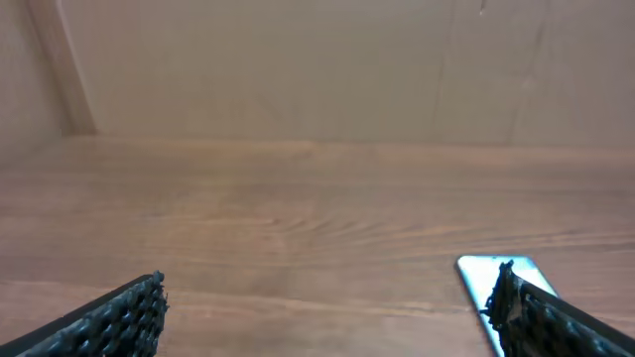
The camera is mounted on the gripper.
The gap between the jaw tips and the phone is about 284 millimeters.
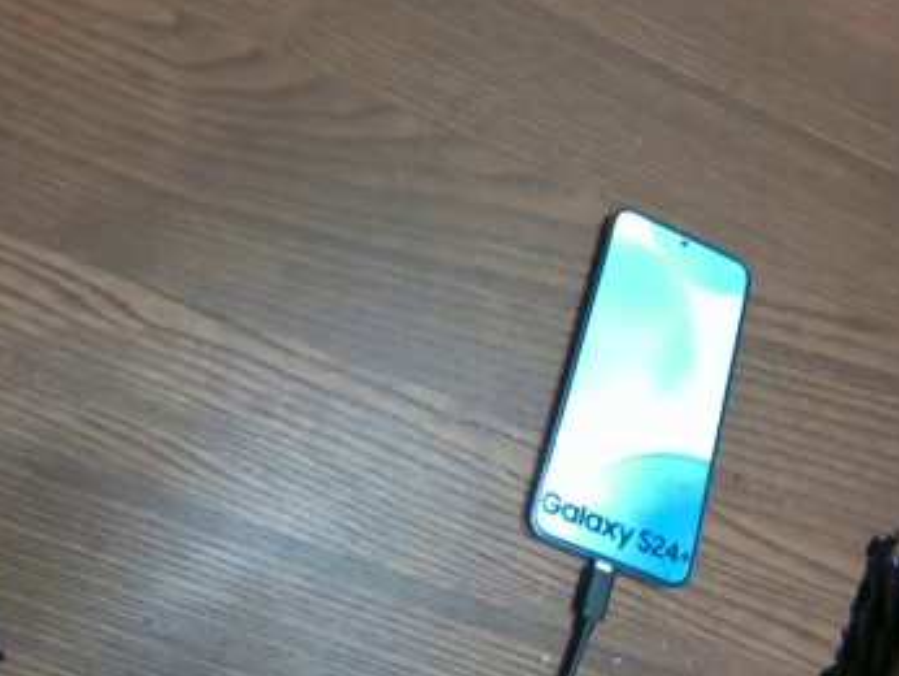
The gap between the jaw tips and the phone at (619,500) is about 276 millimeters.
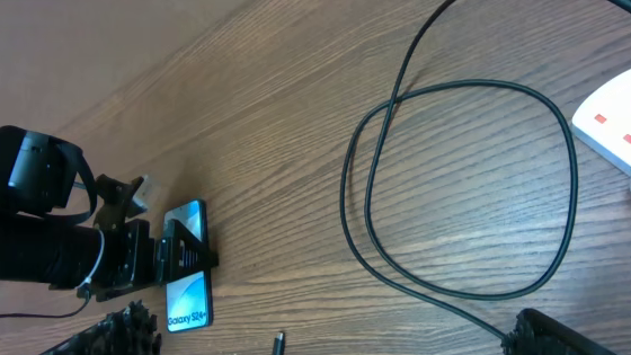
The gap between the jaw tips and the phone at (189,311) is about 402 millimeters.
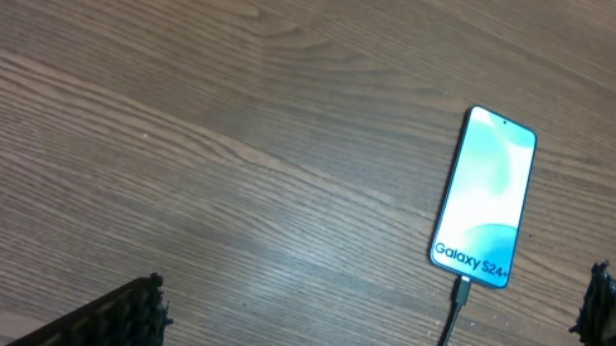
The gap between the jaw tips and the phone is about 282 millimeters.
